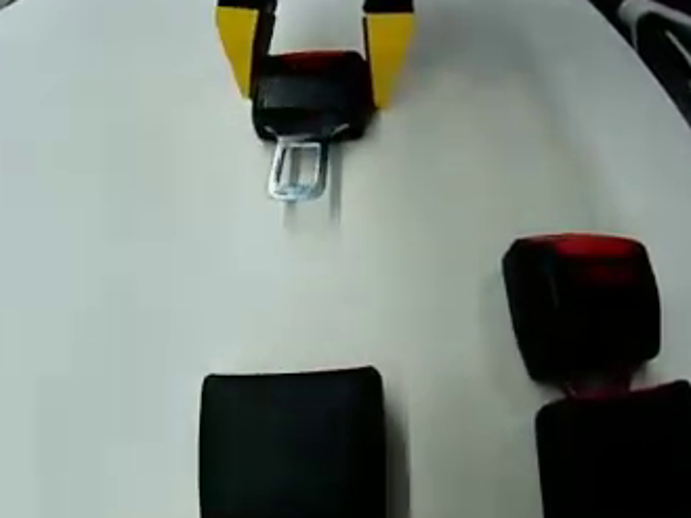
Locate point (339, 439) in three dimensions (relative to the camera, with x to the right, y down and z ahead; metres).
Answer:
(-0.001, 0.043, 0.101)

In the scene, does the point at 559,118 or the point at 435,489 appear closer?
the point at 435,489

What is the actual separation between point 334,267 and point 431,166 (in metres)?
0.06

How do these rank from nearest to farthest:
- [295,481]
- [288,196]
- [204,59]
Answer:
[295,481]
[288,196]
[204,59]

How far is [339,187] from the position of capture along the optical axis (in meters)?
0.18

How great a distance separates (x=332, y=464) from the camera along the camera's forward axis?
98mm

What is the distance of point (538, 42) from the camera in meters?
0.24

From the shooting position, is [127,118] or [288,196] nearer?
[288,196]

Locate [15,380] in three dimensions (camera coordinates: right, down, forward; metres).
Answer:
(-0.133, 0.044, 0.140)

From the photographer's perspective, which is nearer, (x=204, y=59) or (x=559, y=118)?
(x=559, y=118)

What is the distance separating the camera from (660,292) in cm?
15.1

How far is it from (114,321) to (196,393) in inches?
1.82

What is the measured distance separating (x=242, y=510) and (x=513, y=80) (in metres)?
0.23

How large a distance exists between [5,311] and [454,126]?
0.22m

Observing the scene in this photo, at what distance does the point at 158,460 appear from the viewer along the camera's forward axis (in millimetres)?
125

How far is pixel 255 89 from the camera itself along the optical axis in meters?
0.20

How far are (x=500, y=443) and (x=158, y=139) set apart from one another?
19.7 cm

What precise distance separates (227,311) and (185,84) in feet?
0.47

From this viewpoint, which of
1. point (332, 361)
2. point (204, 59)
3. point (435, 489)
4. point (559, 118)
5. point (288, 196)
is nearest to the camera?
point (435, 489)

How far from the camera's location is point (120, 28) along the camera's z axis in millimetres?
277

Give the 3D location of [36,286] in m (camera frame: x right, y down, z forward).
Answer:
(-0.134, 0.007, 0.162)

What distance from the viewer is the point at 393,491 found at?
119 mm

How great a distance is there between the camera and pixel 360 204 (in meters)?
0.17
